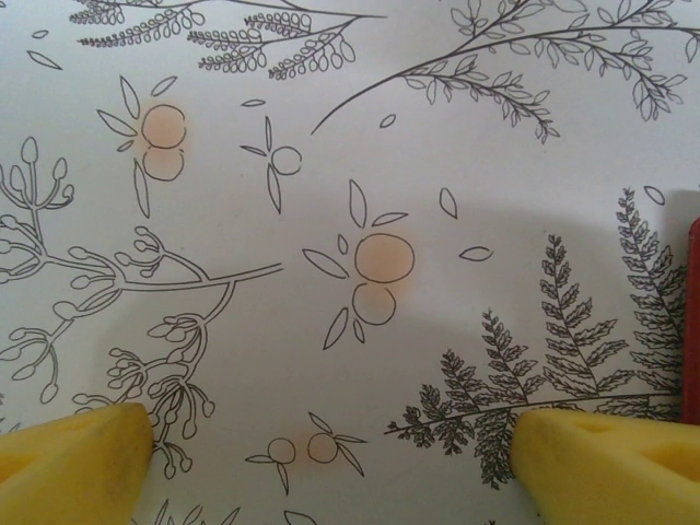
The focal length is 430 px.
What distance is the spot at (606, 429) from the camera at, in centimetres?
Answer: I'd estimate 7.5 centimetres.
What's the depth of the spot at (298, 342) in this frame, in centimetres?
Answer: Close to 9.3 centimetres.
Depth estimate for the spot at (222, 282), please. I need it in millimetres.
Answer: Looks like 95 millimetres.
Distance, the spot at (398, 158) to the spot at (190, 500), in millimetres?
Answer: I get 89 millimetres.
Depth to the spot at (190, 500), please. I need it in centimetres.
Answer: I'd say 9.5 centimetres.
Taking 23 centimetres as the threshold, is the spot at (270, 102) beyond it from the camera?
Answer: No
